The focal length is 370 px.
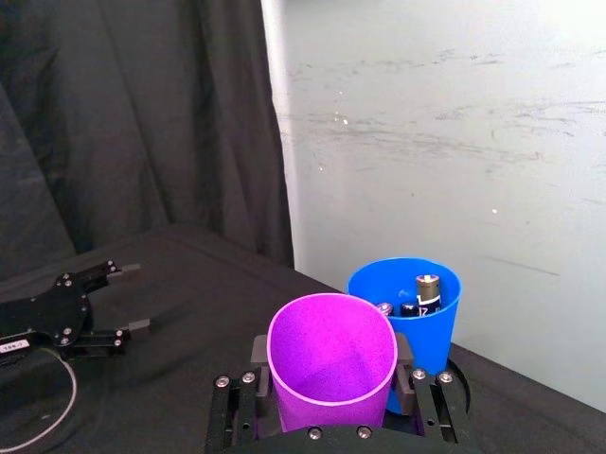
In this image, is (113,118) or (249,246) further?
(249,246)

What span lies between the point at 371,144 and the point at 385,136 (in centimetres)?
4.0

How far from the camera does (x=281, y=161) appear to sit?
0.94 m

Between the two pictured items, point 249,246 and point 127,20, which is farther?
point 249,246

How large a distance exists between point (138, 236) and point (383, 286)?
70.3cm

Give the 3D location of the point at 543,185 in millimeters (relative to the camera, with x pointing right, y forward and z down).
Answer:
(366, 562, -64)

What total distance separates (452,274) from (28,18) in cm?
78.0

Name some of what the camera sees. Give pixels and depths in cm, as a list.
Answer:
- blue cup [436, 332]: 19.1 cm

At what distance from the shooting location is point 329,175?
88.9cm

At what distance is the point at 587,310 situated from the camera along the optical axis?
57.7 centimetres

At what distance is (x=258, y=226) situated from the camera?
97.5 centimetres

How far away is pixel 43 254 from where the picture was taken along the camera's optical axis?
28.24 inches

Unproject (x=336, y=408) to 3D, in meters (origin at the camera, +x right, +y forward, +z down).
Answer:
(0.012, 0.125, 0.061)

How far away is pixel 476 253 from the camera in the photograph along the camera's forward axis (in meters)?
0.68

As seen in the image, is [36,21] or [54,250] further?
[54,250]

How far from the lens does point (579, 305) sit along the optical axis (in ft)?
1.92

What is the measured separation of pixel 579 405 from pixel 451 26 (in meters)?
0.54

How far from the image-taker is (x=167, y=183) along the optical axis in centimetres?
83.7
